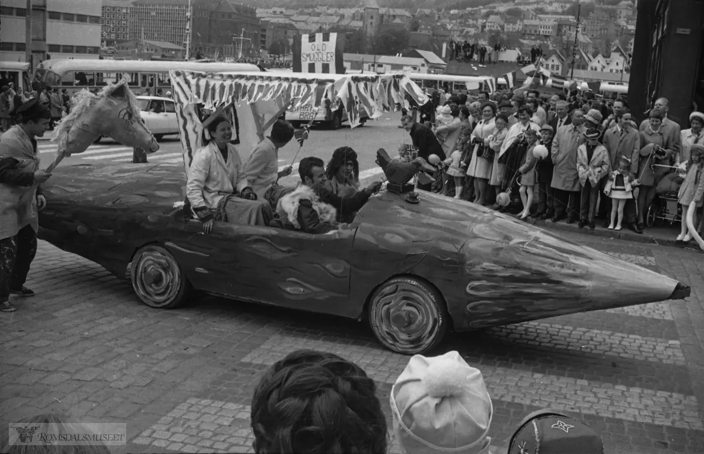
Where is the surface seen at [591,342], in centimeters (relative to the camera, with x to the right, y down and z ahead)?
(222, 107, 761)

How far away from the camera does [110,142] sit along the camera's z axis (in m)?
24.3

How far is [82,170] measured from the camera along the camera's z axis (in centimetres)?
889

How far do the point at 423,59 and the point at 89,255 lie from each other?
34.5 m

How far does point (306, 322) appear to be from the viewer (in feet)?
25.5

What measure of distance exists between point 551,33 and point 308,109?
221ft

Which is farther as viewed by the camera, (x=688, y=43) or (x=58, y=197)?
(x=688, y=43)

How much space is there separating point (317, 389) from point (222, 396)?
4134 mm

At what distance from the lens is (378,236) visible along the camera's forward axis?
274 inches

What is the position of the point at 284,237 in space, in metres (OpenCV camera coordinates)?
(-0.60, 0.10, 7.28)

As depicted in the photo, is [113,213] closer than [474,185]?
Yes

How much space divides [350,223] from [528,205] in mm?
6717

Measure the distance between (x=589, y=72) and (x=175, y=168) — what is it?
206ft

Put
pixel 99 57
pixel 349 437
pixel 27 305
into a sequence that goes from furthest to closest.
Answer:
pixel 99 57
pixel 27 305
pixel 349 437

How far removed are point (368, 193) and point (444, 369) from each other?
522 cm

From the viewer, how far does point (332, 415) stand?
191 cm

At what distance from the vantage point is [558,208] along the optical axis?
13.2m

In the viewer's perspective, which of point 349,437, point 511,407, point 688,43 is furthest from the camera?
point 688,43

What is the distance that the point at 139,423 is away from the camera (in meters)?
5.39

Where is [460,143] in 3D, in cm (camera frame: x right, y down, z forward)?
(195, -151, 1480)

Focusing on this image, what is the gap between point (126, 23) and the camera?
46.1ft

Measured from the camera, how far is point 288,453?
191 cm
